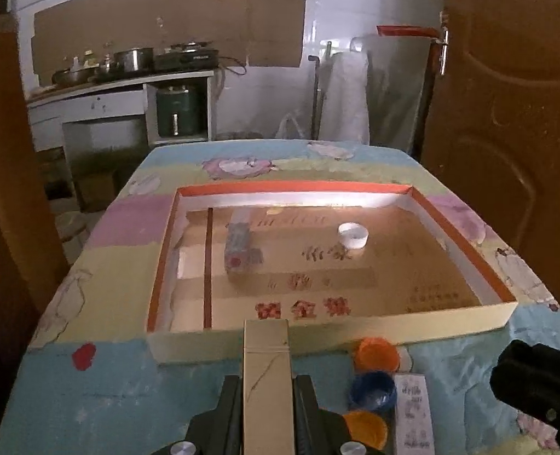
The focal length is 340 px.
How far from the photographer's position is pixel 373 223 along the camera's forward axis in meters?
0.383

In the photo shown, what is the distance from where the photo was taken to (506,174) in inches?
27.85

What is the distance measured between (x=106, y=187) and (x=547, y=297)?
1965 mm

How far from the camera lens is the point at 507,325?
250mm

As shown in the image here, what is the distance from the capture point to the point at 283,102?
2.078 metres

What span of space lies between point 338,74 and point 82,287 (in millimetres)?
1438

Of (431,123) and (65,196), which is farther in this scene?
(65,196)

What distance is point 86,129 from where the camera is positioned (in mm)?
1738

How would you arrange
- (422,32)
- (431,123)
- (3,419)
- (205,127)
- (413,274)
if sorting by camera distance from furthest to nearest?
(205,127) > (422,32) > (431,123) > (413,274) > (3,419)

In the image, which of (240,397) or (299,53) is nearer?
(240,397)

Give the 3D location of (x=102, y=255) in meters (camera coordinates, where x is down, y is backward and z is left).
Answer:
(0.022, -0.309, 0.181)

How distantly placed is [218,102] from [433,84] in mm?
1319

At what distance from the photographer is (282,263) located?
307 millimetres

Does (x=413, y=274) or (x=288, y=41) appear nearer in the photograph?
(x=413, y=274)

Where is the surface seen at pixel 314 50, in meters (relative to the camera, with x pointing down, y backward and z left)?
(-1.176, -1.984, -0.226)

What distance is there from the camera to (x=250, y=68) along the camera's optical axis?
1.960 metres

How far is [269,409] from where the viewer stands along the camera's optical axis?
0.311 feet

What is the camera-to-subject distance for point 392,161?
2.088 ft

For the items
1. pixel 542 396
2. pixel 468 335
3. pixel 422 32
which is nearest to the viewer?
pixel 542 396

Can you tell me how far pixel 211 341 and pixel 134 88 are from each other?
1.685 meters

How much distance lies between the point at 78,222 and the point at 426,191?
1.210 meters

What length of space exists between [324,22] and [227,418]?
2.318m

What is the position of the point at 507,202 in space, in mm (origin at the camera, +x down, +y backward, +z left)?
(-94, -706, -566)
